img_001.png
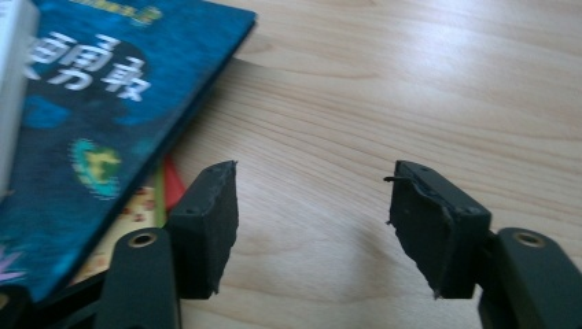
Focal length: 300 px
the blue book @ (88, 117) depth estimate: 12.2 cm
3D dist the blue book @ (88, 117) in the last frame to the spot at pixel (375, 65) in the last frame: 14.4 cm
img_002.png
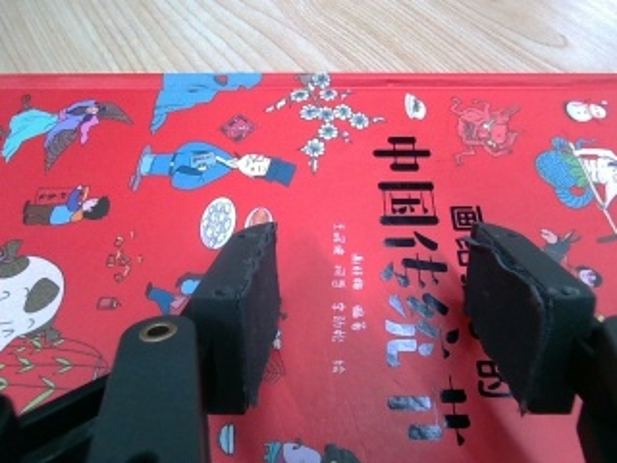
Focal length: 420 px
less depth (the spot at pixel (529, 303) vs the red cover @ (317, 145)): the spot at pixel (529, 303)
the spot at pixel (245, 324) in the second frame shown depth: 6.8 cm
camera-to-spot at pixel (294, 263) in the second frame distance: 11.6 cm
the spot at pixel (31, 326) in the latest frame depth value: 11.2 cm
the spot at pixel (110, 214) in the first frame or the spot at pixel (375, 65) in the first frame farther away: the spot at pixel (375, 65) in the first frame
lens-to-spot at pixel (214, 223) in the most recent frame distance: 12.4 cm
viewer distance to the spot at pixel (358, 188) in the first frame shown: 13.3 cm
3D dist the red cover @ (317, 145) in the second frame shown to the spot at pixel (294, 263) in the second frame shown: 4.3 cm
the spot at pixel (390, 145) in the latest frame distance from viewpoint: 13.6 cm
